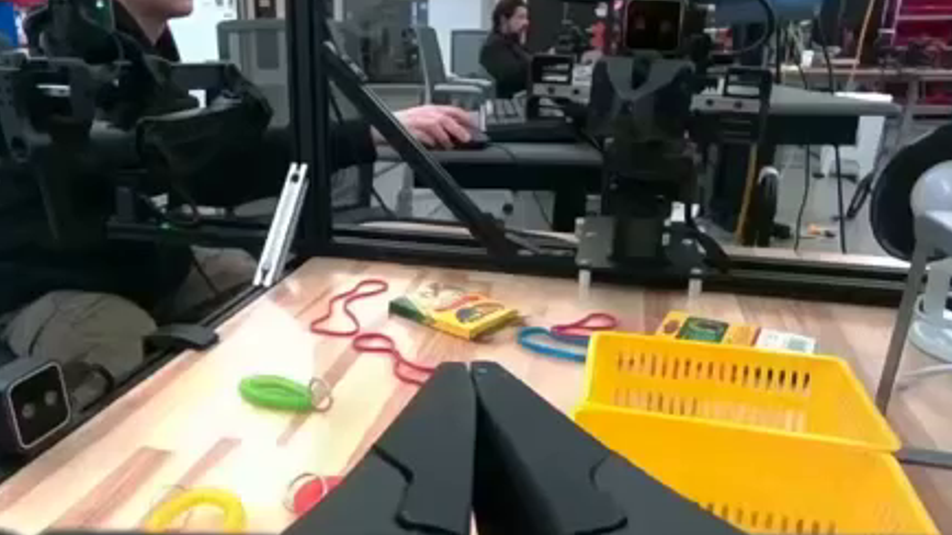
How far must you still advance to be level with the yellow basket at pixel (766, 389)? (in mm) Answer: 302 millimeters from the fingertips.
Which way is the yellow basket at pixel (766, 389), left or right of the gripper jaws? Answer: From what I can see, right.
